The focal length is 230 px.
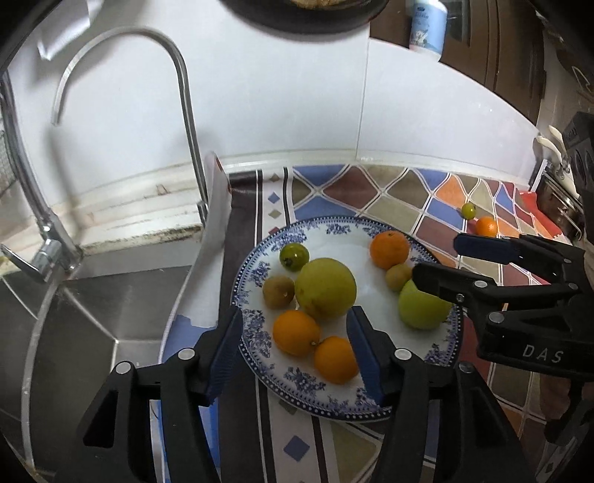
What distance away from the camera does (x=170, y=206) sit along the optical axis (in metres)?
0.296

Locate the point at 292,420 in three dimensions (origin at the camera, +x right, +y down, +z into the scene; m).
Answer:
(-0.001, 0.114, 0.125)

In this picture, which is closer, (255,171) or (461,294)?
(461,294)

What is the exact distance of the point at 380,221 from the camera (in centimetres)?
28.3

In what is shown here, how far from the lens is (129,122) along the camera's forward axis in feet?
0.691

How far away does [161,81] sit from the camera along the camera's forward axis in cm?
18.8

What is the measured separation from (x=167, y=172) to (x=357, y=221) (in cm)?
26.9

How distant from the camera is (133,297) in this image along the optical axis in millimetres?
214

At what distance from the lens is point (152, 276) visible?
0.235m

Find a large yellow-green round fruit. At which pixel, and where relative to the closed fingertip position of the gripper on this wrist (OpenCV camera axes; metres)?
(326, 288), offset (0.022, -0.010, 0.023)

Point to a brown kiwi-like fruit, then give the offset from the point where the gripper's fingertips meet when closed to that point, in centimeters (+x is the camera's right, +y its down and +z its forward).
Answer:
(278,292), offset (-1.2, -0.4, 4.5)

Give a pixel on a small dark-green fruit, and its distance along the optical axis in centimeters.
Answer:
(294, 256), 20.4 centimeters

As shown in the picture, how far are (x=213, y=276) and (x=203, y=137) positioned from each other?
0.190 m

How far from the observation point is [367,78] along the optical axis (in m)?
0.235

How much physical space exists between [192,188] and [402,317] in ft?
0.985

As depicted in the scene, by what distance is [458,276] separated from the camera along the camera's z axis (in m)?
0.091

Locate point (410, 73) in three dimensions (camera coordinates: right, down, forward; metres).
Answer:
(0.172, -0.265, 0.226)

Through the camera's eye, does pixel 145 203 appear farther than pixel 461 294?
Yes

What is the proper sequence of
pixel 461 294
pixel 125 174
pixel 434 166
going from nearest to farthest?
pixel 461 294 → pixel 125 174 → pixel 434 166

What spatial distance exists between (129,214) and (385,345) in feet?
1.228
